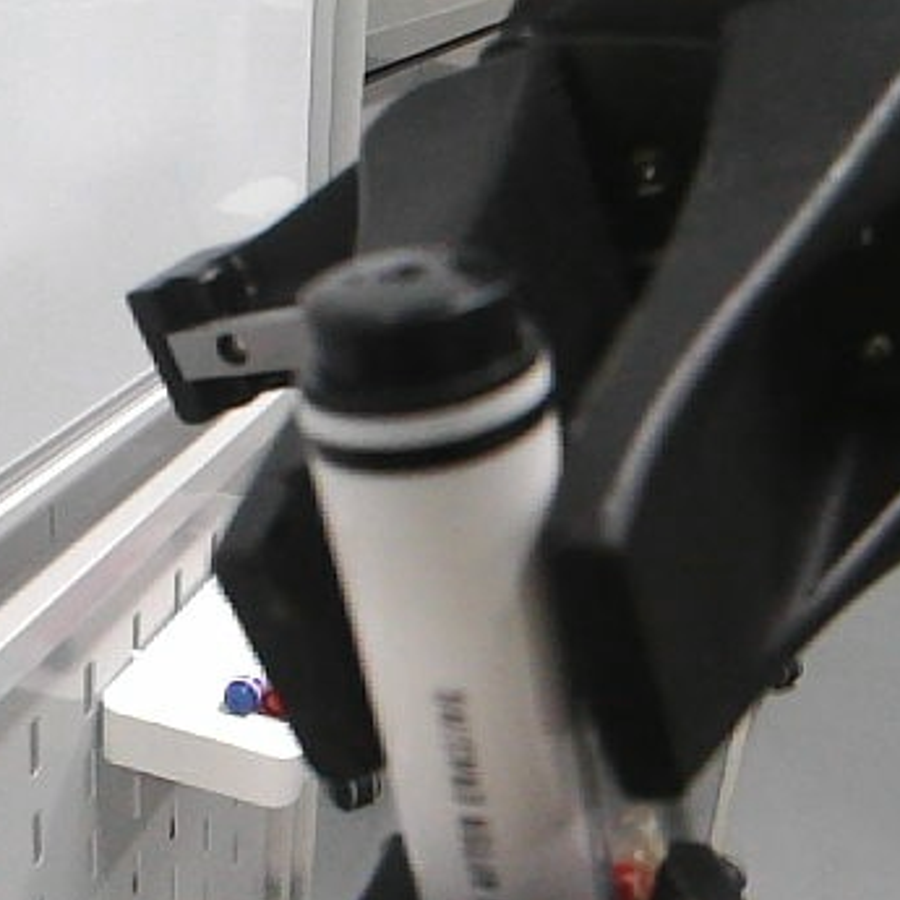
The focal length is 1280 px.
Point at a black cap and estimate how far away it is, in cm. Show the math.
Pixel: (421, 327)
Endpoints: (312, 333), (528, 327)
Apparent size = sqrt((528 - 312)^2 + (333 - 327)^2) = 216 px
Actual size ≈ 1.3 cm
Depth = focal length * actual size / apparent size = 1280 * 1.3 / 216 = 7.7 cm
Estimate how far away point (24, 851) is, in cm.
47.7
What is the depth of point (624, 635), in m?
0.081
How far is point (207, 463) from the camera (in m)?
0.556
